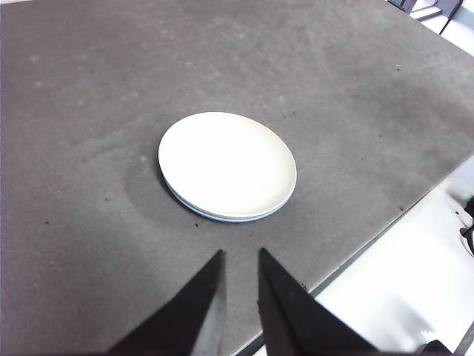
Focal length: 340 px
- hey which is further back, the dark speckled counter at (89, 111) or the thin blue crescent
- the dark speckled counter
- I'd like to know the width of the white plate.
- around 20.5 centimeters
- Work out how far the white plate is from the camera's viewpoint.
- around 50.8 centimeters
